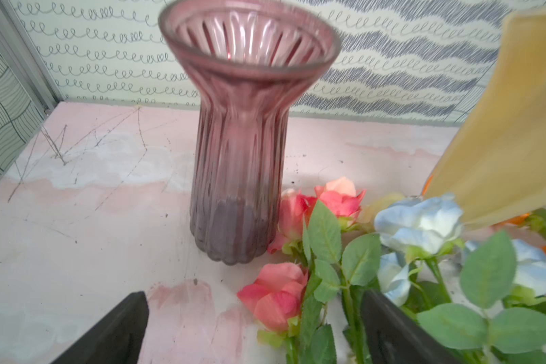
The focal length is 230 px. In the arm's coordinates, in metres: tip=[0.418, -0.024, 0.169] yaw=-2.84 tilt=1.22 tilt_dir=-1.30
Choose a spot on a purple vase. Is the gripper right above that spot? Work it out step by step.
Purple vase: at (239, 153)
Where the gripper would land: (241, 358)
Offset right in the picture ~ -0.010 m
Offset up in the picture ~ 0.084 m
Picture right, in the arm's axes = (cos(yaw), sin(yaw)) = (cos(-2.84), sin(-2.84)) = (-0.955, -0.297)
Picture up, in the arm's axes = (-sin(yaw), cos(yaw)) = (0.297, -0.955)
Move = offset right * picture right + offset up * picture up = -0.010 * (-0.955, -0.297) + 0.084 * (0.297, -0.955) = (0.034, -0.077) m
Target = tip + move = (0.418, -0.024) + (0.034, -0.077) = (0.452, -0.101) m
Length of the move = sqrt(0.034**2 + (-0.077)**2) = 0.084 m
Lined up (within 0.02 m)? 0.084 >= 0.02, so no
